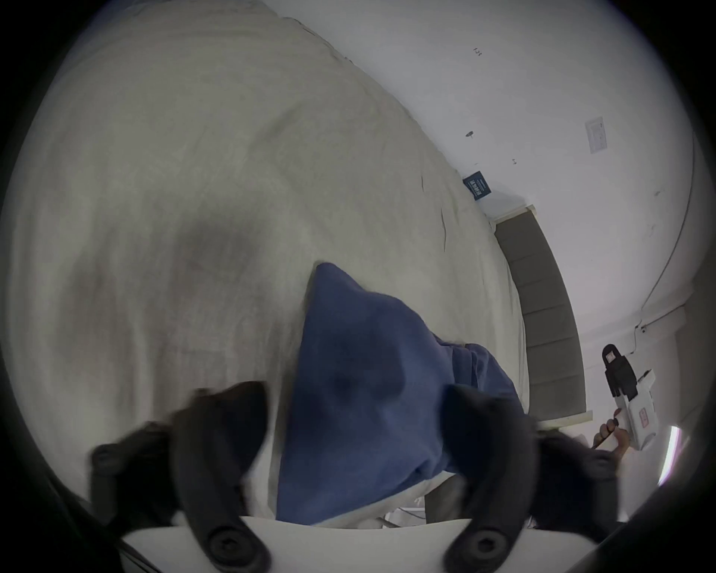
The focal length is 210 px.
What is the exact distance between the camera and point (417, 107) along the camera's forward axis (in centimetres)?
71.7

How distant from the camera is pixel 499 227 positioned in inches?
42.14

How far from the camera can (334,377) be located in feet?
0.404

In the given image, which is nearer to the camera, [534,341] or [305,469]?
[305,469]

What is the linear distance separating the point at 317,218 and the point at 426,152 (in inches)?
20.97

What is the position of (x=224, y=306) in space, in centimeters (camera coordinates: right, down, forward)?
(-7.1, 1.0, 9.8)

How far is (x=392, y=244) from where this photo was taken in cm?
22.6

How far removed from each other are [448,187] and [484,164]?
667 mm

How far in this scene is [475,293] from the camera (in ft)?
1.359

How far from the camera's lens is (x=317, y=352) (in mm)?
127

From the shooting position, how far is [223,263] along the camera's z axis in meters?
0.102

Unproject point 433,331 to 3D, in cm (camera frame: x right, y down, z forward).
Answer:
(9.0, 5.3, 24.2)

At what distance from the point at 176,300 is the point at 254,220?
0.069 metres

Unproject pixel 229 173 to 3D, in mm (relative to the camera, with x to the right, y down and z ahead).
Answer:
(-88, -77, 113)

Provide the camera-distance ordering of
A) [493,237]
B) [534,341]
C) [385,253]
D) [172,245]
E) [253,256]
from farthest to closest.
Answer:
[493,237]
[534,341]
[385,253]
[253,256]
[172,245]

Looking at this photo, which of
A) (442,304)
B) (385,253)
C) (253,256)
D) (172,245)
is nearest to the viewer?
(172,245)

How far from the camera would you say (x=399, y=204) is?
265 millimetres

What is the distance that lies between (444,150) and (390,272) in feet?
3.422

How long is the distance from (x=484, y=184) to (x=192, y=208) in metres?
1.333

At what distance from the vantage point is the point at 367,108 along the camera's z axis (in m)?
0.316

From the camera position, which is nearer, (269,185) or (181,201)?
(181,201)

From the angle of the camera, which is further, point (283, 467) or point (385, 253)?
point (385, 253)

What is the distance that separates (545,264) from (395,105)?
0.976 meters
